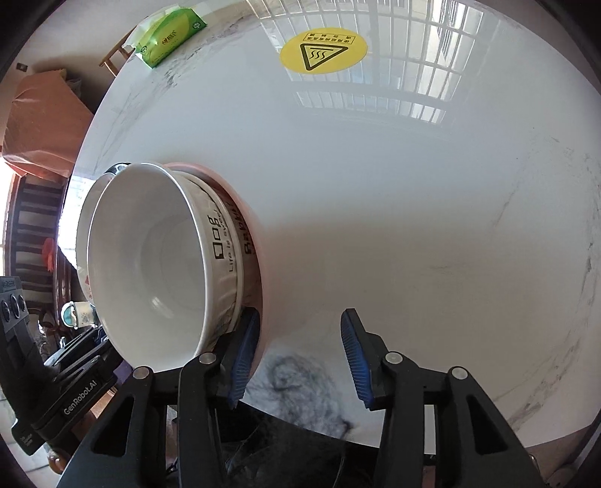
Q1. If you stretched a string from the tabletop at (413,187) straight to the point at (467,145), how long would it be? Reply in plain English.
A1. Roughly 6.8 centimeters in a straight line.

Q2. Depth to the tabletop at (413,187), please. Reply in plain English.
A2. The camera is 14.9 centimeters from the tabletop at (413,187).

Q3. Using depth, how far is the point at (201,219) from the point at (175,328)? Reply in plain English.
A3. 9.2 centimeters

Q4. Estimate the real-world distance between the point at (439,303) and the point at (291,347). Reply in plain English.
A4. I'd say 11.7 centimeters.

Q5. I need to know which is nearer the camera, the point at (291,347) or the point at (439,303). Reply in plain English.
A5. The point at (439,303).

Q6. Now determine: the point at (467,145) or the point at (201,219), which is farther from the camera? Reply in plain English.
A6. My answer is the point at (467,145).

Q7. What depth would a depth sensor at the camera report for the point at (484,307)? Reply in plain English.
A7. Around 13.1 centimeters.

